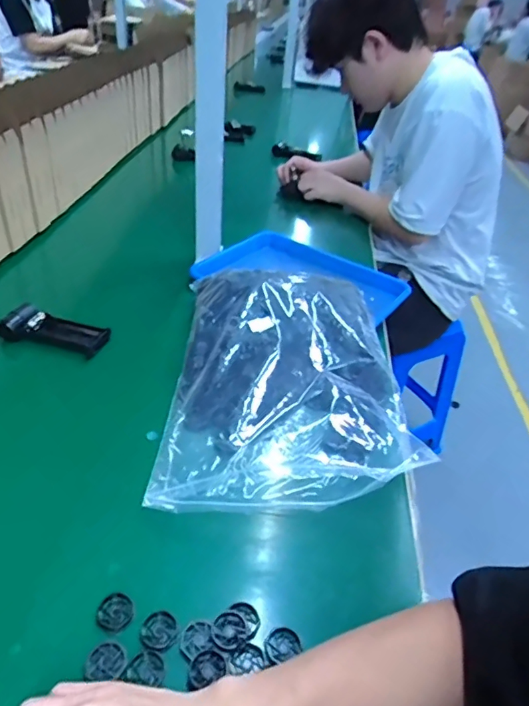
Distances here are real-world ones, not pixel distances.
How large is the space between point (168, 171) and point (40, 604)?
4.752 ft

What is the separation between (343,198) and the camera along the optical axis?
119.1 cm

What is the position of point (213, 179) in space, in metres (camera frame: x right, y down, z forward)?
(-0.089, -0.303, 0.863)

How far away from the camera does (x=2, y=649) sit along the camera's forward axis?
715 mm

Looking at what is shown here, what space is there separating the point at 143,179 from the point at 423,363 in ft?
3.638

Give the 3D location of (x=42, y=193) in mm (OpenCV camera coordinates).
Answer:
(-441, -318, 986)

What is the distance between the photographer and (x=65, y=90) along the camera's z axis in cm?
104.2

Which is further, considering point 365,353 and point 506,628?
point 365,353

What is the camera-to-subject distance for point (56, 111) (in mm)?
1011

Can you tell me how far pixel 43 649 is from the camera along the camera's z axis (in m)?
0.741

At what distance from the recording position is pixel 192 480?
1.776ft

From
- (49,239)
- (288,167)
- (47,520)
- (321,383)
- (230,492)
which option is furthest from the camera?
(288,167)

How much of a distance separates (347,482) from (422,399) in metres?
1.076

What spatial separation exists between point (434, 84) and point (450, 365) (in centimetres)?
71.2

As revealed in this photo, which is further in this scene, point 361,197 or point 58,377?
point 361,197

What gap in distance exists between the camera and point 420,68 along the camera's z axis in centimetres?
118.5

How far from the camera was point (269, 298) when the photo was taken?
2.285 feet

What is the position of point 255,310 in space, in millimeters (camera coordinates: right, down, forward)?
(-12, -57, 657)

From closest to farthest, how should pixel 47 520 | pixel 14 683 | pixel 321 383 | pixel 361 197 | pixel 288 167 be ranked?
pixel 321 383
pixel 14 683
pixel 47 520
pixel 361 197
pixel 288 167

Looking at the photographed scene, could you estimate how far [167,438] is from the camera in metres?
0.584

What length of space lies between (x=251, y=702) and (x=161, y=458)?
283 millimetres

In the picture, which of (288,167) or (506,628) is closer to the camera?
(506,628)

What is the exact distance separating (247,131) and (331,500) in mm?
1554
